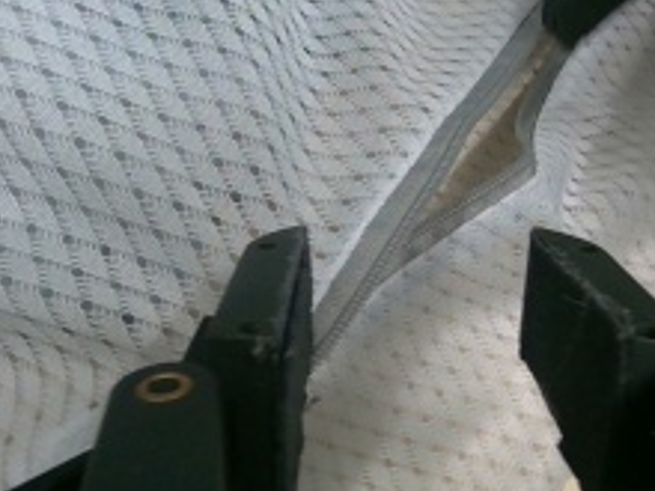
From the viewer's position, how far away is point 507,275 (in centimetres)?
16.8

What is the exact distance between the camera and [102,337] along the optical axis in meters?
0.14

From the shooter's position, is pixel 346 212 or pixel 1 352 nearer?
pixel 1 352

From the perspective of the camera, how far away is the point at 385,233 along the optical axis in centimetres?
16.8

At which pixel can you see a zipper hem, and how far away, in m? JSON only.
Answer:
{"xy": [433, 203], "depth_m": 0.175}

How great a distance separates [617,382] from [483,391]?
87 mm

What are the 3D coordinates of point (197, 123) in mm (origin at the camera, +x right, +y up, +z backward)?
(-30, 28, -151)

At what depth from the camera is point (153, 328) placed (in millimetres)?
136

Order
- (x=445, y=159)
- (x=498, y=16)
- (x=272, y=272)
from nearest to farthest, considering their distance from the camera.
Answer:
(x=272, y=272)
(x=445, y=159)
(x=498, y=16)

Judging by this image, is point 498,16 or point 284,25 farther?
point 498,16

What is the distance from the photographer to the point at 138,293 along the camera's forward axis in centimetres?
13.5

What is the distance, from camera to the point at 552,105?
0.637 ft

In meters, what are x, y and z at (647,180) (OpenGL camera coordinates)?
(0.095, 0.019, -0.185)

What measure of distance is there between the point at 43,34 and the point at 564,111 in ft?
0.47

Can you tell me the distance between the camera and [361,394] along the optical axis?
0.508 ft

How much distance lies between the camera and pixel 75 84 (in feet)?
0.44

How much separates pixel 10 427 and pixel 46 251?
0.122 feet
